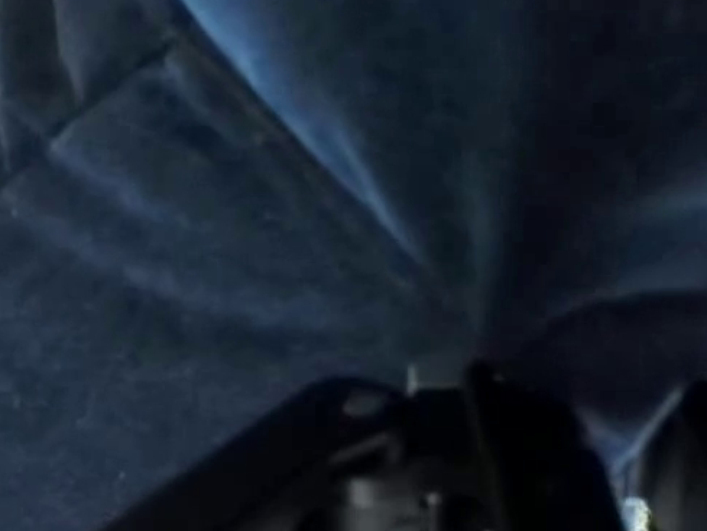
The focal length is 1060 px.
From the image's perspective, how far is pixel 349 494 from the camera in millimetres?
113

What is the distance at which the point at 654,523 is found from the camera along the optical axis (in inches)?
5.36

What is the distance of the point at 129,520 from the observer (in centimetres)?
10.3

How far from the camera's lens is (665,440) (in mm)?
130

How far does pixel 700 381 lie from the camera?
0.127 metres

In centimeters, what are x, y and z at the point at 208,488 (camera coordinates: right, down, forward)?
(-1.4, 2.2, 10.7)

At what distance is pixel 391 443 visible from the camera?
0.117 metres

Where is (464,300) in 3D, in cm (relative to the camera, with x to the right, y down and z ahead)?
(1.4, 0.4, 13.3)

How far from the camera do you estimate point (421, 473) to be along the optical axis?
0.122 meters

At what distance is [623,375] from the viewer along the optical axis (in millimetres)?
124

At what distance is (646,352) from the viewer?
0.124 metres
